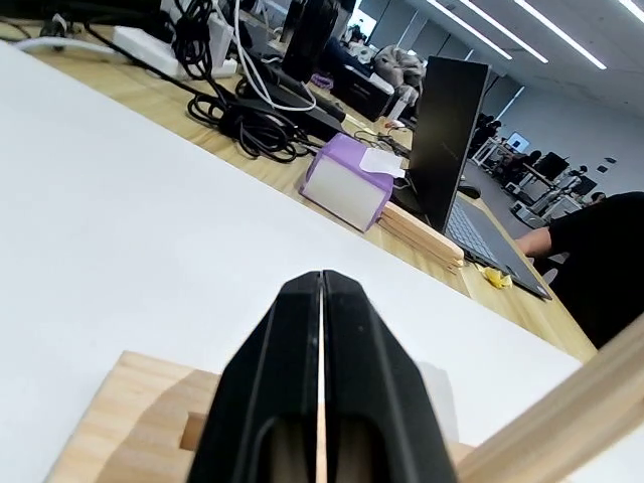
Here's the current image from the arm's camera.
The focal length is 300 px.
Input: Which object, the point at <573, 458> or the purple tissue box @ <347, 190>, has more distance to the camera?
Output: purple tissue box @ <347, 190>
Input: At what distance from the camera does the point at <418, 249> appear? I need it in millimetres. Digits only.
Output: 425
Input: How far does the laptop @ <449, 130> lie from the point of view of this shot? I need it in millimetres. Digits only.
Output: 482
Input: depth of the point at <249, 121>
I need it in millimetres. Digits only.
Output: 400
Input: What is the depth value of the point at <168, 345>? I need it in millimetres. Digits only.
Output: 152
